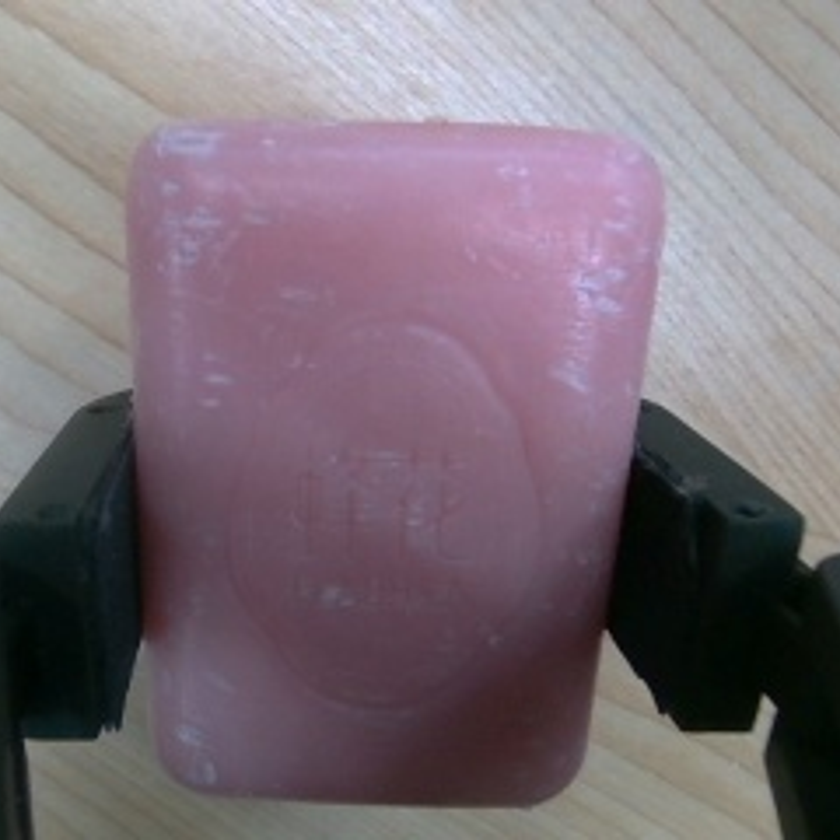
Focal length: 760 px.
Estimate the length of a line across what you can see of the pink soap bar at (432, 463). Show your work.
True size ≈ 4.8 cm
Endpoints: (138, 463), (628, 463)
Apparent size = 628 - 138 = 490 px
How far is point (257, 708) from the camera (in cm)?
7.9
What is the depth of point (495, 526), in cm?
7.3
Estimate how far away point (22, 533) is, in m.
0.067
